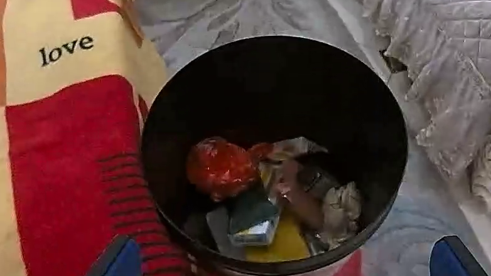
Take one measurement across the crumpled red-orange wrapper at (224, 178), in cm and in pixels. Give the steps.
Physical size: about 6.2 cm
Edge pixels: (221, 201), (229, 142)
Size in the image = sqrt((229 - 221)^2 + (201 - 142)^2) = 60 px
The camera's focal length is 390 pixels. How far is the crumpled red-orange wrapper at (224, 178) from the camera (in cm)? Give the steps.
Depth = focal length * physical size / size in the image = 390 * 6.2 / 60 = 40.3 cm
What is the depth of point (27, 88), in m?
0.286
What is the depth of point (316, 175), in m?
0.422
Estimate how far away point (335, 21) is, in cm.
102.8
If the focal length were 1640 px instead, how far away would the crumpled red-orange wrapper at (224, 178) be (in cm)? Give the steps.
Depth = focal length * physical size / size in the image = 1640 * 6.2 / 60 = 169.5 cm
